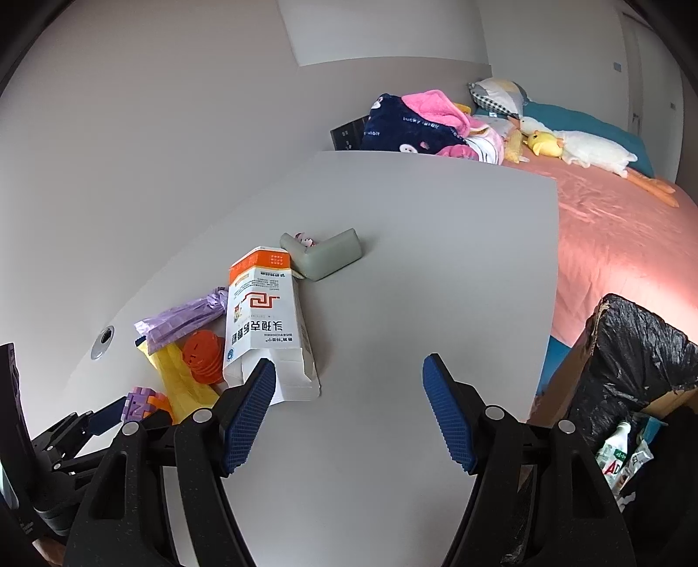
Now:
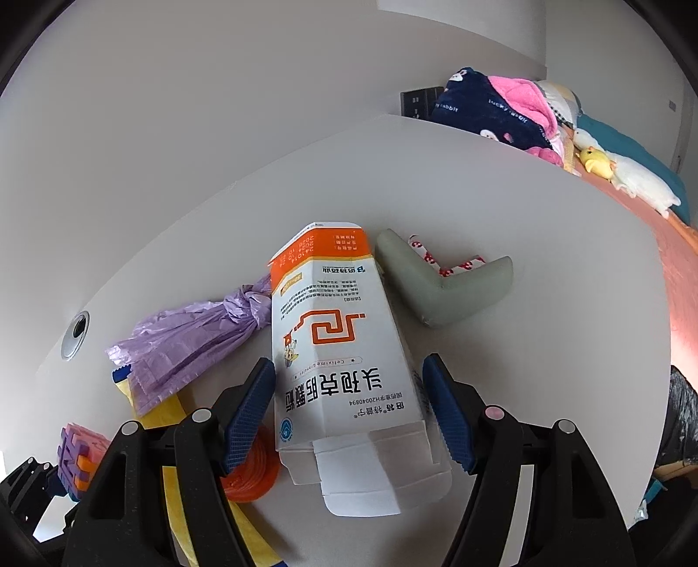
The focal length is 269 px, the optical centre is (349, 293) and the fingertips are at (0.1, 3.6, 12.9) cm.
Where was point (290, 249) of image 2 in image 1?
[244, 260]
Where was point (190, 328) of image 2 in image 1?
[187, 311]
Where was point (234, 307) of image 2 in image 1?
[212, 299]
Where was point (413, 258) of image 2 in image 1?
[293, 243]
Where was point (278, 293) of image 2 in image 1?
[233, 285]
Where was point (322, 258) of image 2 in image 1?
[261, 267]
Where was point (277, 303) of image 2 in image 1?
[233, 290]
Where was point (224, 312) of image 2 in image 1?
[207, 302]
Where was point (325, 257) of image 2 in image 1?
[263, 266]
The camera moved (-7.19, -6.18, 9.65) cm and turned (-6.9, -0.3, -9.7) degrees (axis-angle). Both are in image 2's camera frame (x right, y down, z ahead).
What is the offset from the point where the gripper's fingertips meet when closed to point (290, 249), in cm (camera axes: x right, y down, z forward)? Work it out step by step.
Match in image 1: (244, 260)
Lens distortion: too large to triangulate
Depth ~ 15.3 cm
Right of the camera ~ -3.5 cm
Down from the camera ~ -2.6 cm
Offset = (right, down, depth) - fingertips = (-3.5, -2.6, 15.3) - (0.1, 3.6, 12.9) = (-3.6, -6.2, 2.4) cm
Between the fingers? no
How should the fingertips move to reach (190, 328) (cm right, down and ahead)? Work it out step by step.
Match in image 1: (187, 311)
Lens distortion: too large to triangulate
Depth ~ 13.7 cm
Right of the camera ~ -9.4 cm
Down from the camera ~ 2.0 cm
Offset = (right, down, depth) - fingertips = (-9.4, 2.0, 13.7) - (0.1, 3.6, 12.9) = (-9.5, -1.6, 0.8) cm
Between the fingers? no
